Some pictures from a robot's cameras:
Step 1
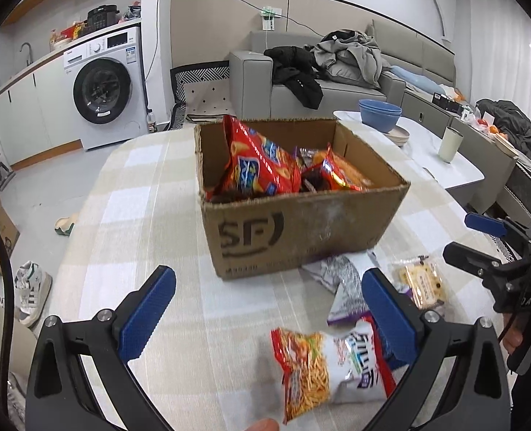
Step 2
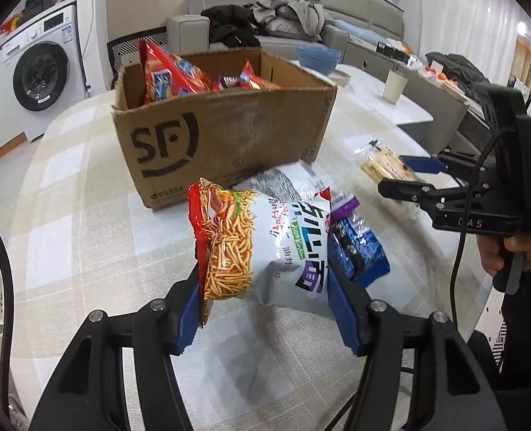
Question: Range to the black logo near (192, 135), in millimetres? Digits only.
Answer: 182

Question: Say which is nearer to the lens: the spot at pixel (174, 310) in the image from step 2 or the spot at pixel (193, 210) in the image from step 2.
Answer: spot at pixel (174, 310) in the image from step 2

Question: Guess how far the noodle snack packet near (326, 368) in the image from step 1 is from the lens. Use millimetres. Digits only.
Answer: 142

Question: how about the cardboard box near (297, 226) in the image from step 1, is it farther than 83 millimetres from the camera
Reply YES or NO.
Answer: YES

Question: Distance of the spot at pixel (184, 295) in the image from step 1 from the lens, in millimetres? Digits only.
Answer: 238

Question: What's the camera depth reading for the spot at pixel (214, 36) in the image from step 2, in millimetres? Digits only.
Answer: 1233

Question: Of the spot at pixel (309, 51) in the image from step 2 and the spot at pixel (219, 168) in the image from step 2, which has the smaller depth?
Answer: spot at pixel (219, 168) in the image from step 2

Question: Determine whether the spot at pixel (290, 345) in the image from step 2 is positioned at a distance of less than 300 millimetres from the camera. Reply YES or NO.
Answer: YES

